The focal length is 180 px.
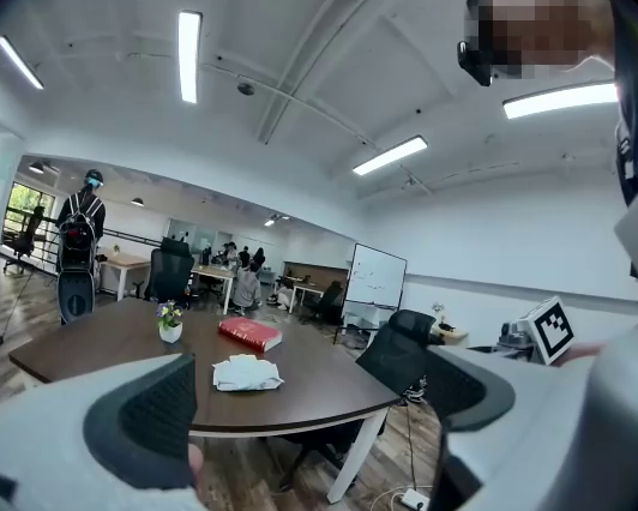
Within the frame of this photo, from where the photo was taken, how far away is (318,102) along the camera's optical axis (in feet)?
7.350

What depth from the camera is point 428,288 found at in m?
2.896

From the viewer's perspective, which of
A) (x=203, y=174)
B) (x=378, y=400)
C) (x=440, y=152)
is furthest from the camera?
(x=203, y=174)

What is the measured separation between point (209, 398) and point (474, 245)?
11.159ft

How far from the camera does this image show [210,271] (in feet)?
10.588

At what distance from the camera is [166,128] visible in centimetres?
235.0

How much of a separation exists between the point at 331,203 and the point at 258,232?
2.507 metres

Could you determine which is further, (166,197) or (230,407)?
(166,197)

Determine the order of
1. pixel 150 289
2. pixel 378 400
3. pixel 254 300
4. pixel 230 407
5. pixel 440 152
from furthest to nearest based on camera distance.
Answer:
pixel 254 300 → pixel 440 152 → pixel 150 289 → pixel 378 400 → pixel 230 407

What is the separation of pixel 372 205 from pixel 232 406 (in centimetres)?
476.4

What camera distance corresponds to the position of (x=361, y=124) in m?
2.519

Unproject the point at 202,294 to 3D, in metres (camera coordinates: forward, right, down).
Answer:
(3.998, -2.944, 0.958)

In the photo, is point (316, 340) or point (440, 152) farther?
point (440, 152)

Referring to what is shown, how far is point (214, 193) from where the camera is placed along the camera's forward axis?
2.976 m

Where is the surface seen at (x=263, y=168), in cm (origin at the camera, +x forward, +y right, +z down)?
(330.8, -108.0, -172.4)

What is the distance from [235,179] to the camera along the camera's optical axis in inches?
120.52

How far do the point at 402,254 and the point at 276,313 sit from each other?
10.167ft

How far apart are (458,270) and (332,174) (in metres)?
3.145

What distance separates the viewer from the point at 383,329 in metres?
1.234

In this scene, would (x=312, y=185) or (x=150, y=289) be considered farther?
(x=312, y=185)

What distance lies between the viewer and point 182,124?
2.487 m

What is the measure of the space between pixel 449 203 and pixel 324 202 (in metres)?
2.501

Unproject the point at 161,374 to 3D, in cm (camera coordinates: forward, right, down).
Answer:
(5.4, -7.0, 5.2)
